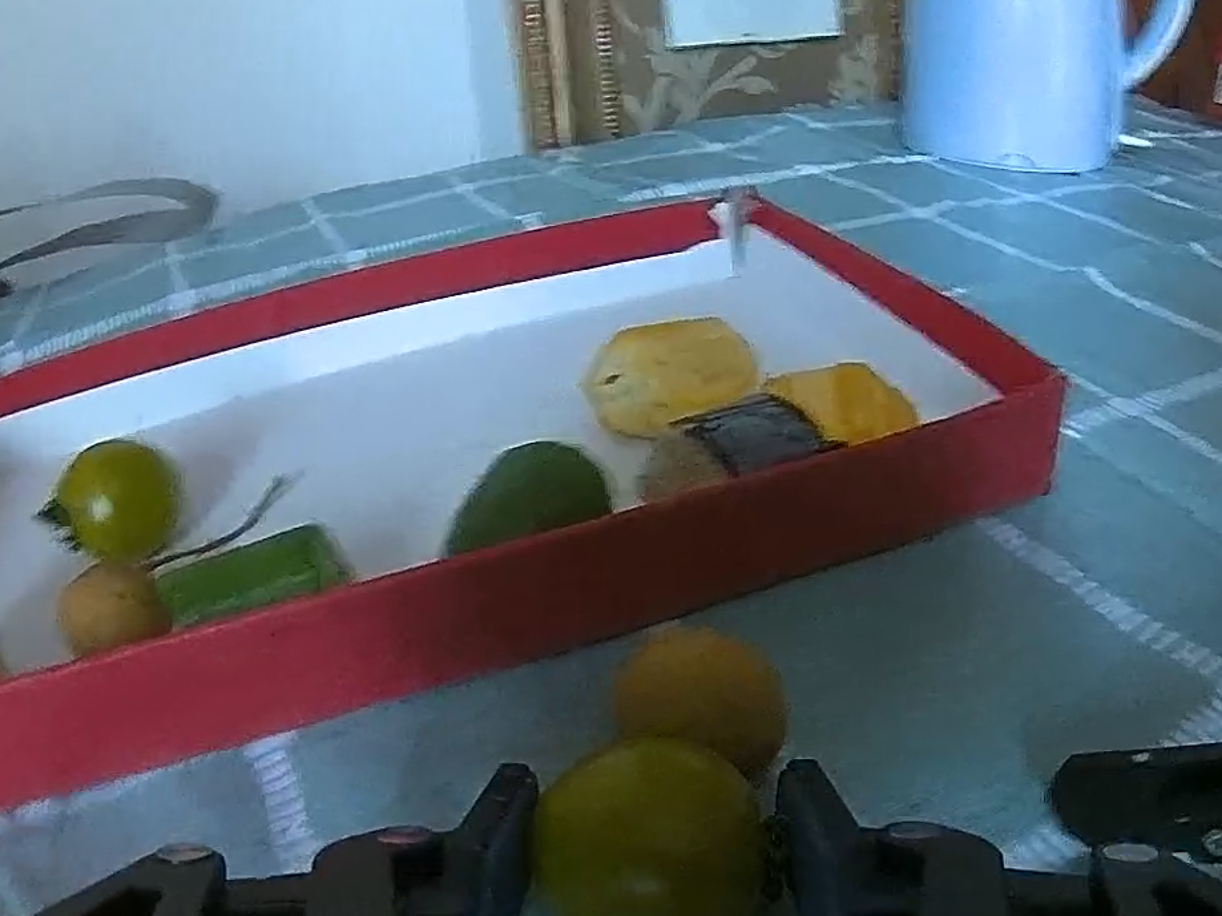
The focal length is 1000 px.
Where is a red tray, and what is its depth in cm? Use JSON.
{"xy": [428, 650], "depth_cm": 19.8}
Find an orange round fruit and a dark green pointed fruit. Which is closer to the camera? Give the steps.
Orange round fruit: at (701, 699), depth ≈ 17.1 cm
Dark green pointed fruit: at (528, 497), depth ≈ 21.2 cm
Depths: 17.1 < 21.2
Closer to the camera: orange round fruit
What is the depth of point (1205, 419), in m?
0.291
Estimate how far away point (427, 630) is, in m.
0.195
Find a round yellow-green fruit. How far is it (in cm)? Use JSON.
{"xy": [650, 850], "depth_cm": 12.7}
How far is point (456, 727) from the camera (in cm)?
19.8
